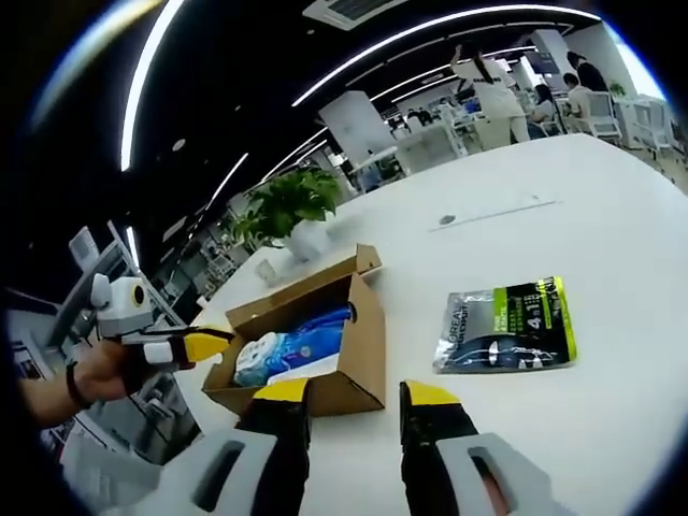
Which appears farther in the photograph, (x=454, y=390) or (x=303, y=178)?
(x=303, y=178)

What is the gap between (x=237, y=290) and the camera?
1.078 meters

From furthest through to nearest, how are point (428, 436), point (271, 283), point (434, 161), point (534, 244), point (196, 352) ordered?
point (434, 161) → point (271, 283) → point (534, 244) → point (196, 352) → point (428, 436)

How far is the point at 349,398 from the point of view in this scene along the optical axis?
206 millimetres

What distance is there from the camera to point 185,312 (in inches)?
76.64

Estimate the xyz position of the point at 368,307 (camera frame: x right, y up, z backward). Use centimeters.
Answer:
(1.6, -4.0, -28.7)

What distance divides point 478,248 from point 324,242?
54.0cm

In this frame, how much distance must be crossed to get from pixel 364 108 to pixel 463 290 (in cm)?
601.0

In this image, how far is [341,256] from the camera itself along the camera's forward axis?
628 mm

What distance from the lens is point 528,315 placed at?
19.7 cm

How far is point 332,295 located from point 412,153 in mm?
1748

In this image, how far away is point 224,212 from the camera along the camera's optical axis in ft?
17.056

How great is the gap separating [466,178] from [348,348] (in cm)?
65.0

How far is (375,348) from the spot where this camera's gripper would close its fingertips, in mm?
132

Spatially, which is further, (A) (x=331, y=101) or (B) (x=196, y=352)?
(A) (x=331, y=101)

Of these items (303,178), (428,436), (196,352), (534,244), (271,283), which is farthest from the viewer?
(271,283)

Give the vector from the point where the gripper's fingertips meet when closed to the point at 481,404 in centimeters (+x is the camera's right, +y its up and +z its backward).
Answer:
(10.5, -6.3, -3.5)

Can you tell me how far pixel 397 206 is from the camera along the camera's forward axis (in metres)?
0.723

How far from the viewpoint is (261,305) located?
1.677ft

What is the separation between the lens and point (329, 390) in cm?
20.0

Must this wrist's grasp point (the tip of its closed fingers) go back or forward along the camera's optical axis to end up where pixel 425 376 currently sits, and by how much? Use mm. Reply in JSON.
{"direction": "forward", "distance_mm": 96}

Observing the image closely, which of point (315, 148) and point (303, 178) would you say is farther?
point (315, 148)

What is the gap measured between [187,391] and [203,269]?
18.245 ft

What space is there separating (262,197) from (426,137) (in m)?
1.492

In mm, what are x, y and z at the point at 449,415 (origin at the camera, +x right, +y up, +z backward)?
(37, -54, -71)

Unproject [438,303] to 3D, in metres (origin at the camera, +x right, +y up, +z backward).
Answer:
(0.114, -0.038, -0.300)

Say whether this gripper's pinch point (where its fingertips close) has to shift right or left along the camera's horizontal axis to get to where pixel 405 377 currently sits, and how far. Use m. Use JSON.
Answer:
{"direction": "right", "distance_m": 0.046}
